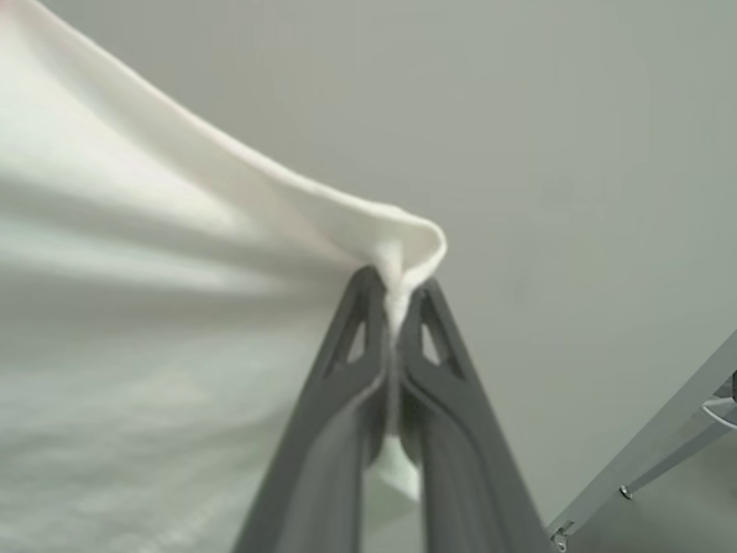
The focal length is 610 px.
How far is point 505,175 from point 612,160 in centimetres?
7.4

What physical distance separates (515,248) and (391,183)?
4.20 inches

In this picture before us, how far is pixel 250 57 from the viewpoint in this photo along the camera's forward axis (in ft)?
1.361

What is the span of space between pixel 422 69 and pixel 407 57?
13 mm

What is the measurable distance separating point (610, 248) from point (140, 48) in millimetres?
373

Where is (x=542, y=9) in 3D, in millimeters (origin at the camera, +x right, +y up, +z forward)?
(113, 173, 378)

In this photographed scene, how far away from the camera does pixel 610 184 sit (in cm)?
42.6

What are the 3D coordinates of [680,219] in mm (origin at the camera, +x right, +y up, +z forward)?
(226, 41, 432)

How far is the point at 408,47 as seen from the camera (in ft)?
1.315

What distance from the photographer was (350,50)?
40.6 centimetres

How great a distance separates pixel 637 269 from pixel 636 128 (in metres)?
0.110

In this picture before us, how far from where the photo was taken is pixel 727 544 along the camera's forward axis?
159.4cm

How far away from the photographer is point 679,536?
1.544 m

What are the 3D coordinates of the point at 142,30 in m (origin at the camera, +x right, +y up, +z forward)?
(-0.159, 0.173, 0.412)

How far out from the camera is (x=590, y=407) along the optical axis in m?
0.524

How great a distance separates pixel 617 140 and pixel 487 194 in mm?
96

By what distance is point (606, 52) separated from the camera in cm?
38.4

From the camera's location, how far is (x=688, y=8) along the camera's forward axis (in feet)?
1.194
